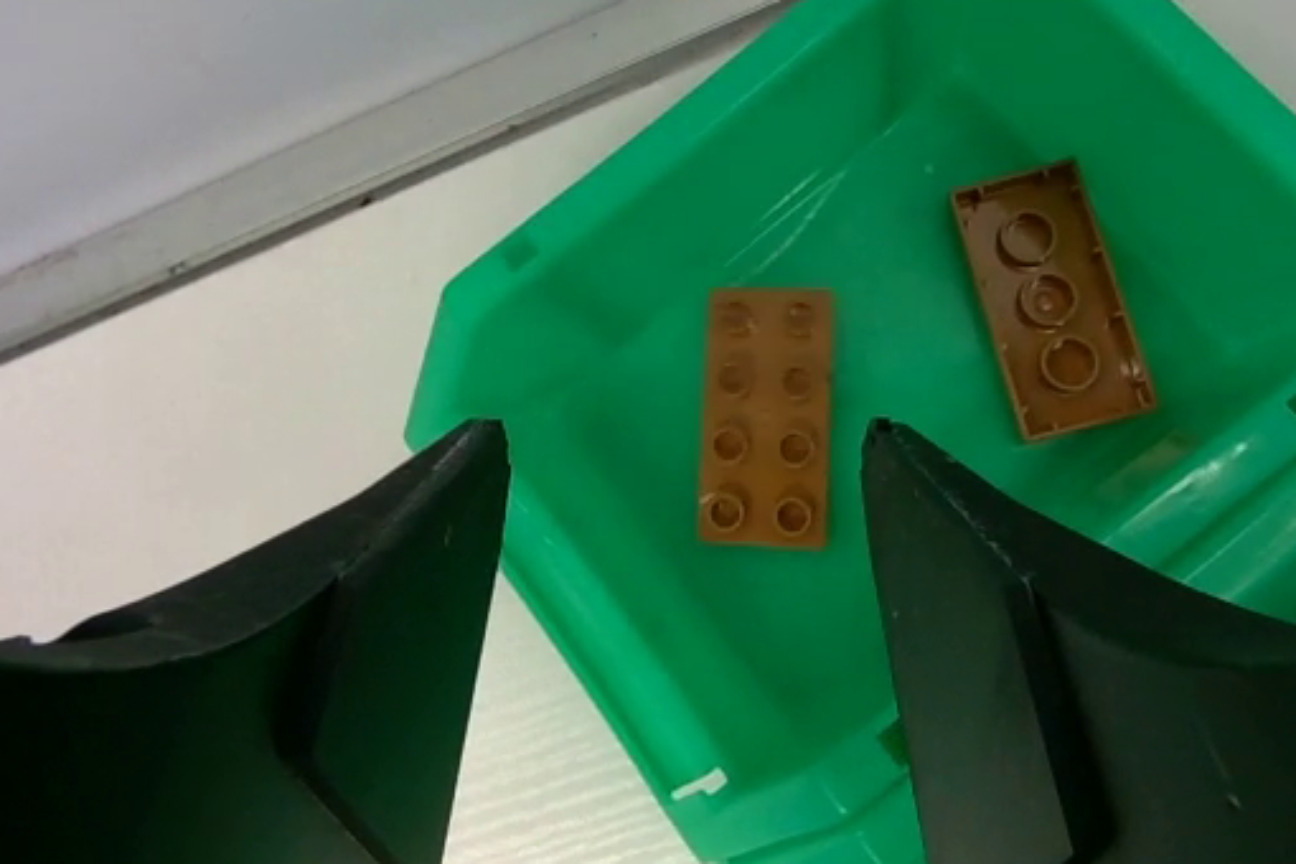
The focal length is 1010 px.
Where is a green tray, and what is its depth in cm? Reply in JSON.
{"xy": [984, 41], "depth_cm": 23.5}
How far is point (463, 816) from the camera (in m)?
0.252
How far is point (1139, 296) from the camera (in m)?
0.245
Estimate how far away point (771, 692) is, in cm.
24.4
